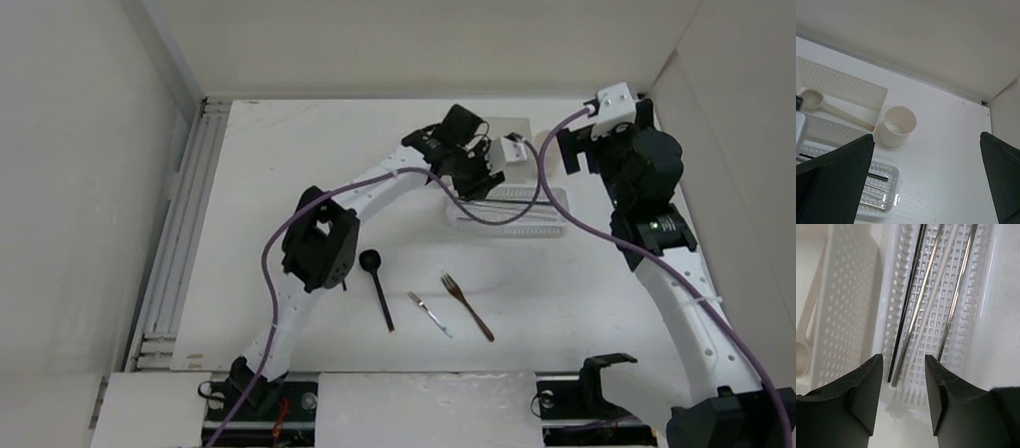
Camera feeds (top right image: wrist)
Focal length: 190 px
Ignoring sideways offset, the cream round cup at <897, 125> is ahead of the fingertips along the tool axis by 20.6 cm.
Measured left/right from the fingertips, the cream round cup at <897, 125> sits 8.7 cm to the left.
The lateral correction needed for the rectangular box at <834, 81> is to the left.
